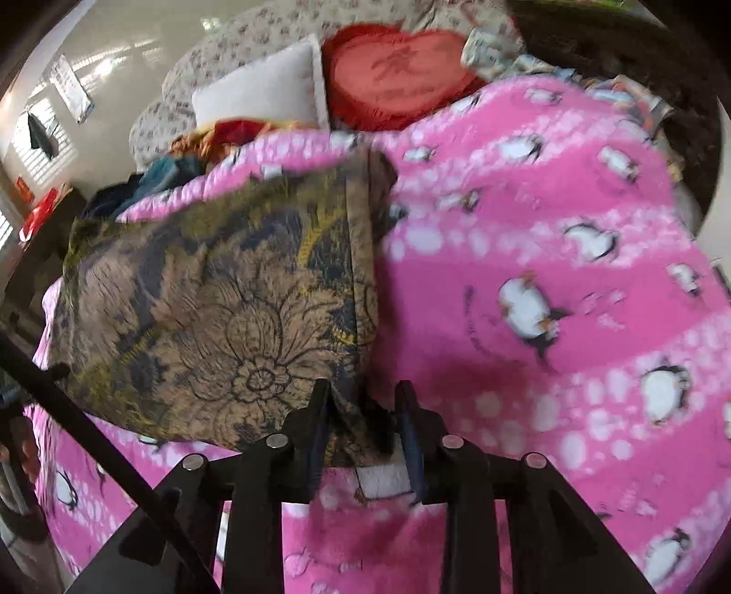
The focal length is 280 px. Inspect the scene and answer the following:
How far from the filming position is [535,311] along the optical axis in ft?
0.452

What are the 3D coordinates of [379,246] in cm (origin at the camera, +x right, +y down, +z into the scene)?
(0.9, -3.5, 14.0)

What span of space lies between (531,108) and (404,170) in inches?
7.06

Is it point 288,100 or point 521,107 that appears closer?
point 521,107

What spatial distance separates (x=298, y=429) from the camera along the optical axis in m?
0.084

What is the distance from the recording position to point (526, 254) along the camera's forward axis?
14.2 centimetres

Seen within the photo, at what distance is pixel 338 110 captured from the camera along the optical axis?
533mm

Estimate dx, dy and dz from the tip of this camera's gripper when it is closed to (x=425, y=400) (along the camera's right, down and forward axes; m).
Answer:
(0.031, 0.007, 0.005)

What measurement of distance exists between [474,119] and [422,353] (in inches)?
12.07

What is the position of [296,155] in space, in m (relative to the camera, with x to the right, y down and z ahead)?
(-0.086, -0.212, 0.323)

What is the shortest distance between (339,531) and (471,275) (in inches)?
5.75

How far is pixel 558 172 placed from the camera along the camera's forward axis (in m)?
0.182

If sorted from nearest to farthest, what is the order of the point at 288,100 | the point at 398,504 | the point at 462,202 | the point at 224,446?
the point at 398,504
the point at 224,446
the point at 462,202
the point at 288,100

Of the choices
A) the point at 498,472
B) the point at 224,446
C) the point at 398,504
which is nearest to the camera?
the point at 498,472

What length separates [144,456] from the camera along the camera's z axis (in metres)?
0.143

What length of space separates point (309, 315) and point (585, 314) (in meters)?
0.163

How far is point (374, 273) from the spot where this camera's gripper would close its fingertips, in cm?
5.8

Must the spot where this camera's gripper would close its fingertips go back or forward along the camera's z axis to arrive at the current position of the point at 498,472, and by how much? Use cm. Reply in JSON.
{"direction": "back", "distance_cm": 6.4}

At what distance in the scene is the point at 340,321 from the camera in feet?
0.409

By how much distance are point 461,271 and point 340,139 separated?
29.9 cm

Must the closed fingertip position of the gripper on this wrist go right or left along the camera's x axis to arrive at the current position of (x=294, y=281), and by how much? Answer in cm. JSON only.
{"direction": "left", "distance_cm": 3.3}

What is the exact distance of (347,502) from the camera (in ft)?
0.368

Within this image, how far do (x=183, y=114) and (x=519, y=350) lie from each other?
100.8 centimetres

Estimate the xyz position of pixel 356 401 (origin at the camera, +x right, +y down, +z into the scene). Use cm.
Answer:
(-0.2, 3.7, 11.7)

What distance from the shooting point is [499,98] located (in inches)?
9.37

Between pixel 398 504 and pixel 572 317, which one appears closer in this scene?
pixel 398 504

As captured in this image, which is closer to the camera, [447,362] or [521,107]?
[447,362]
